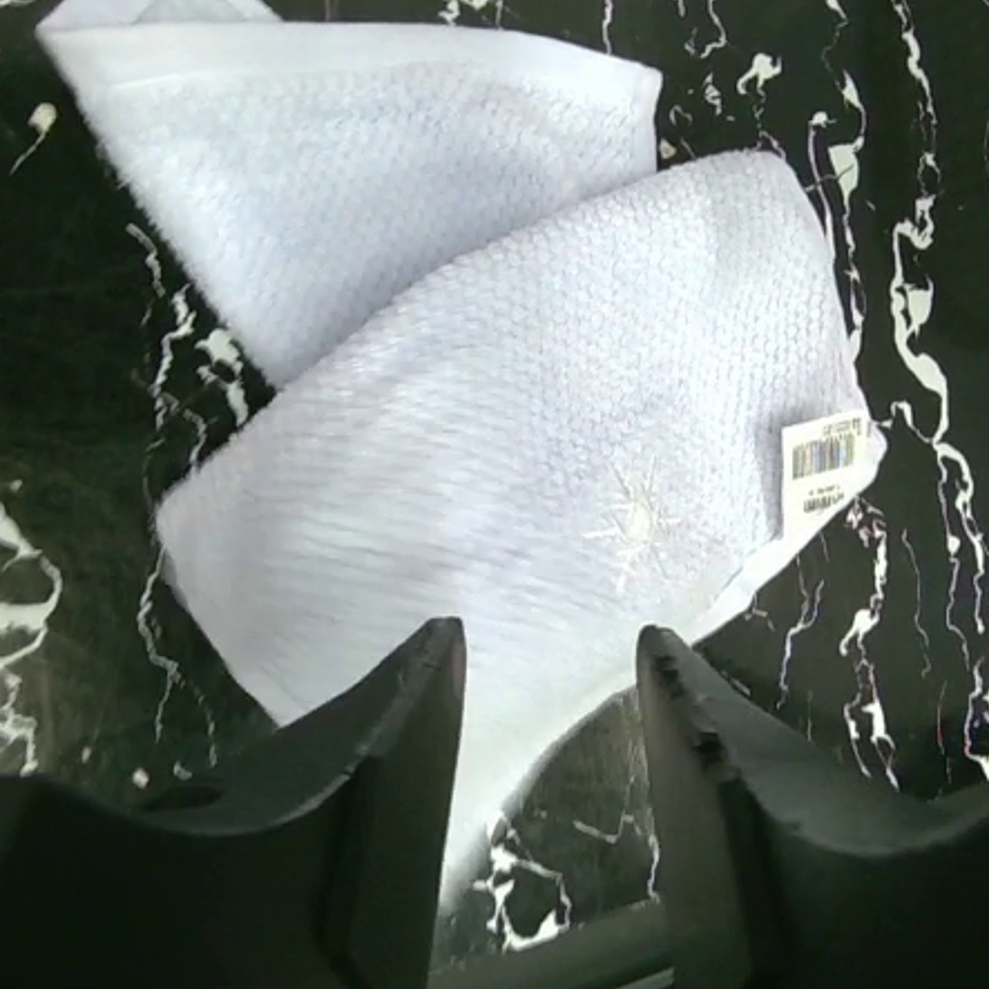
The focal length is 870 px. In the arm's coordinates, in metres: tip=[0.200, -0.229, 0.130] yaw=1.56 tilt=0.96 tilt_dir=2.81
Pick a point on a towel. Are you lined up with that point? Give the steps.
Towel: at (313, 161)
Where the gripper would land if lowered straight down: (383, 612)
Error right in the image ≈ -0.026 m
Error up in the image ≈ 0.125 m
Image right, in the arm's axes = (cos(yaw), sin(yaw)) = (cos(1.56), sin(1.56)) = (0.011, 1.000)
Image up, in the arm's axes = (-sin(yaw), cos(yaw)) = (-1.000, 0.011)
Move = error right × image right + error up × image up = -0.026 × (0.011, 1.000) + 0.125 × (-1.000, 0.011) = (-0.125, -0.025) m
Target = tip + move = (0.200, -0.229) + (-0.125, -0.025) = (0.075, -0.254) m
Distance to move = √((-0.125)² + (-0.025)²) = 0.127 m
Lined up (within 0.02 m)? 0.127 ≥ 0.02, so no
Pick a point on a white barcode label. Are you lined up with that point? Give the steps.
White barcode label: at (822, 452)
Where the gripper would land if lowered straight down: (383, 612)
Error right in the image ≈ 0.138 m
Error up in the image ≈ 0.053 m
Image right, in the arm's axes = (cos(yaw), sin(yaw)) = (cos(1.56), sin(1.56)) = (0.011, 1.000)
Image up, in the arm's axes = (-sin(yaw), cos(yaw)) = (-1.000, 0.011)
Move = error right × image right + error up × image up = 0.138 × (0.011, 1.000) + 0.053 × (-1.000, 0.011) = (-0.051, 0.139) m
Target = tip + move = (0.200, -0.229) + (-0.051, 0.139) = (0.149, -0.090) m
Distance to move = √((-0.051)² + 0.139²) = 0.148 m
Lined up (within 0.02 m)? 0.148 ≥ 0.02, so no
